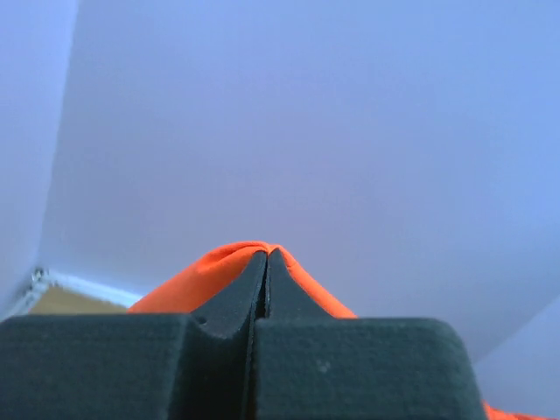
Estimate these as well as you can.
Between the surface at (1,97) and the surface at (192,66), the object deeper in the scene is the surface at (192,66).
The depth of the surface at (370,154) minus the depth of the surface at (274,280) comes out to 21.1 in.
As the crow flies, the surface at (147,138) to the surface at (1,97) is 8.3 in.
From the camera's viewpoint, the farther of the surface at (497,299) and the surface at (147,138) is the surface at (497,299).
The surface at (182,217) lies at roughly 27.6 in from the camera.
